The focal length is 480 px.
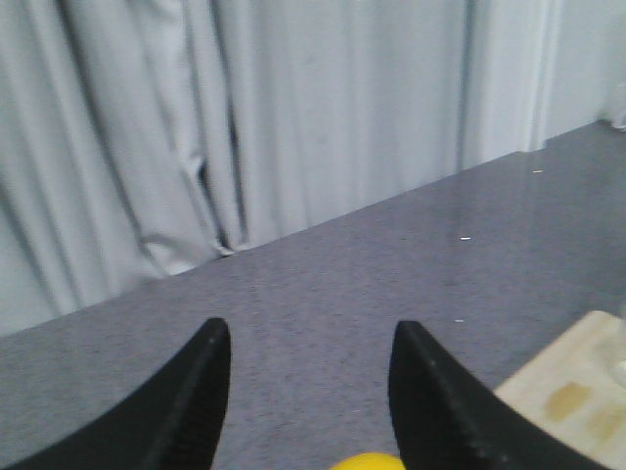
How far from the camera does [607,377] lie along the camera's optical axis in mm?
397

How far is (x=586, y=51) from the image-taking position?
1057 millimetres

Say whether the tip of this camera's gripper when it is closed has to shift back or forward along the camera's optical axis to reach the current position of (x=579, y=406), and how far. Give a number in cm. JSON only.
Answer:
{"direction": "forward", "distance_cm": 25.3}

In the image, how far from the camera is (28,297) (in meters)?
0.486

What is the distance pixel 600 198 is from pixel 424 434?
812mm

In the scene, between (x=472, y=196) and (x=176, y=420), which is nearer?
(x=176, y=420)

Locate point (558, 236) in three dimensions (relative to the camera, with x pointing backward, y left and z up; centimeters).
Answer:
(-65.9, -33.1, -2.9)

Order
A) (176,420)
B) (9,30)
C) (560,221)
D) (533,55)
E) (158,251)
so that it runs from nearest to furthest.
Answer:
(176,420), (9,30), (158,251), (560,221), (533,55)

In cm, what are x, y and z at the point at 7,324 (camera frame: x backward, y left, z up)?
(-48.0, 30.2, -10.8)

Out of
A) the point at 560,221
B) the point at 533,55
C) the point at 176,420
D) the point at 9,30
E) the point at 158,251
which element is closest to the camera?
the point at 176,420

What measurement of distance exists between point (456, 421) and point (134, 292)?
52.5cm

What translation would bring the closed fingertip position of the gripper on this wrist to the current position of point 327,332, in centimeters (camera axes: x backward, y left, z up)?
(-36.4, -1.4, -8.3)

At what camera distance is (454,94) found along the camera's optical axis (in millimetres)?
798

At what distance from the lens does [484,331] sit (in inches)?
18.79

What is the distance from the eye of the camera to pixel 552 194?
0.787 m

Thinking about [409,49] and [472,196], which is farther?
[472,196]

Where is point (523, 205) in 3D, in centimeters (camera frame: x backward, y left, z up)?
(-75.3, -32.6, 1.6)

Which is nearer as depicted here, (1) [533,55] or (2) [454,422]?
(2) [454,422]

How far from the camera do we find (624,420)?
14.04 inches

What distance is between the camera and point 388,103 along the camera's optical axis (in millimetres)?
710

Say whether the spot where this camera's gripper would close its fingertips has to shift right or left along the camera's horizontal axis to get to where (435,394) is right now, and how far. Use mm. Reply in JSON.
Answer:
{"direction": "right", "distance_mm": 22}

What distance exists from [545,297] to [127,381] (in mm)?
431

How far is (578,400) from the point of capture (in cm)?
37.5

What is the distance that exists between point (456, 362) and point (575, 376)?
371 mm

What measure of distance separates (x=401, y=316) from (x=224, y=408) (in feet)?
1.357

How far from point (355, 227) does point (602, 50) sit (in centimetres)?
82.4

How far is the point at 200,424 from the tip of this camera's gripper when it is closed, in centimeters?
3.6
